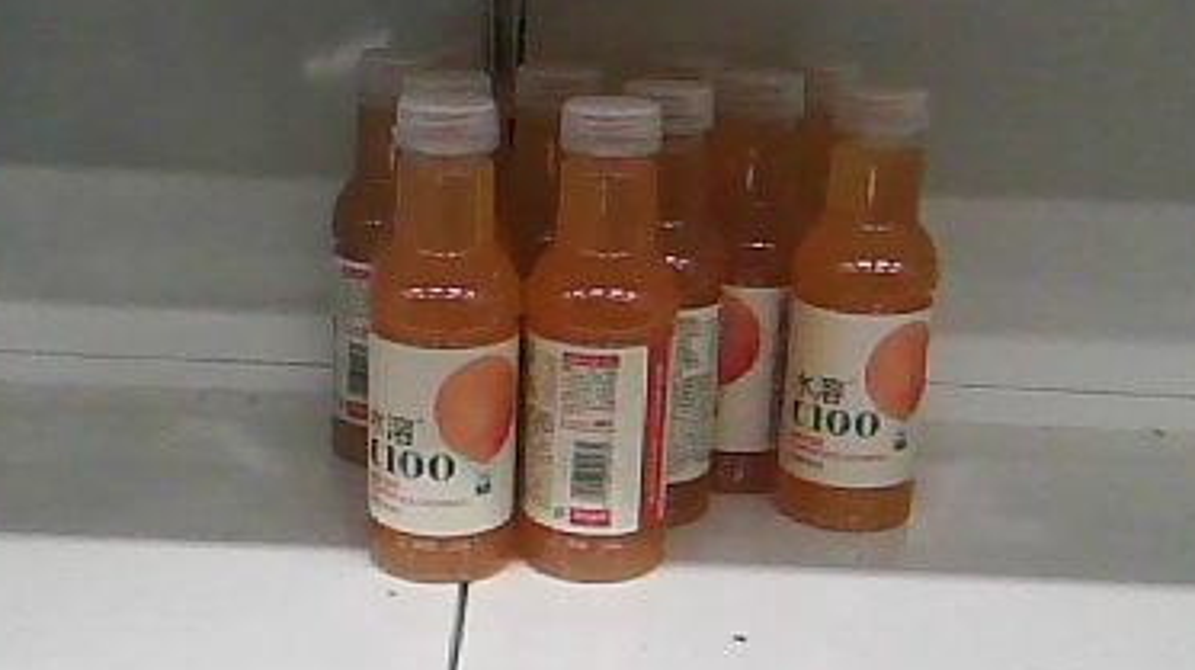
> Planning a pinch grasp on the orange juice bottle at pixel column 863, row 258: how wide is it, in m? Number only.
0.058
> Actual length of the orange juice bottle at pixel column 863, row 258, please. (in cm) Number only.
19.2
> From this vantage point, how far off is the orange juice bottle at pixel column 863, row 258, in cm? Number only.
68.9
